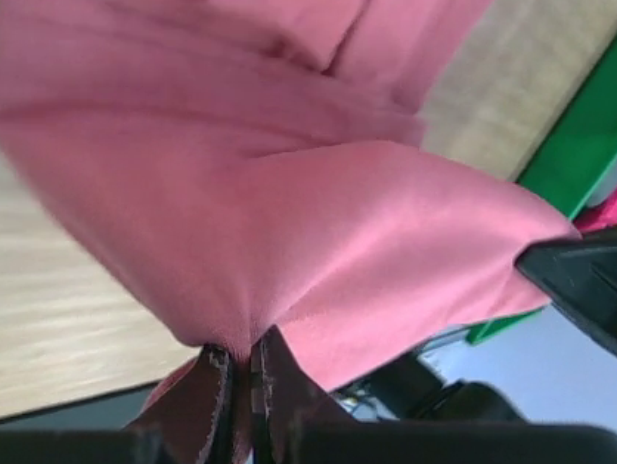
Find the cloth. Give the pixel, then the depth in millimetres.

(273,215), 155mm

